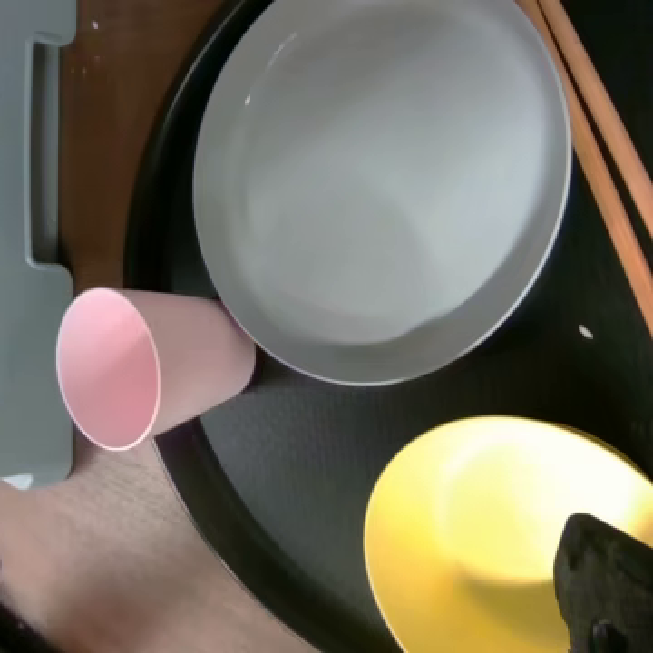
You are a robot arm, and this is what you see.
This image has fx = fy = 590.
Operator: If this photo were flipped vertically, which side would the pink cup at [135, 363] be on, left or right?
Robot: left
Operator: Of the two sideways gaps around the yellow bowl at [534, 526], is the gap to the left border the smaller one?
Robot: no
